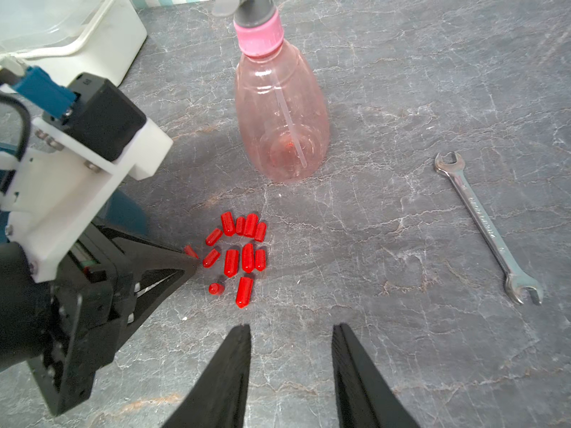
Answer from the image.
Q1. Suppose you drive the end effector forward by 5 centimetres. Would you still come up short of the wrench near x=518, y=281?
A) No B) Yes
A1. B

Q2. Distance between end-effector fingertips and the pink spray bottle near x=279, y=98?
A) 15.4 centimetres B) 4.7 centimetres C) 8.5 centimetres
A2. A

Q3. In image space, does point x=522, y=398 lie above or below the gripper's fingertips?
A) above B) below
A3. B

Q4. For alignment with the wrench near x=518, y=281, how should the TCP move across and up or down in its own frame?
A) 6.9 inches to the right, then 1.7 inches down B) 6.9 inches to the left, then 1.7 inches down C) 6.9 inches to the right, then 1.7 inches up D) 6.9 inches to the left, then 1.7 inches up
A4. A

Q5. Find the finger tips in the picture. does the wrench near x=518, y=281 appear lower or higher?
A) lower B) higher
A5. B

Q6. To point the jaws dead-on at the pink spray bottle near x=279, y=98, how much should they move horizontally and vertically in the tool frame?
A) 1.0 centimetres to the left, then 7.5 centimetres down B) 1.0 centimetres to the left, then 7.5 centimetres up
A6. B

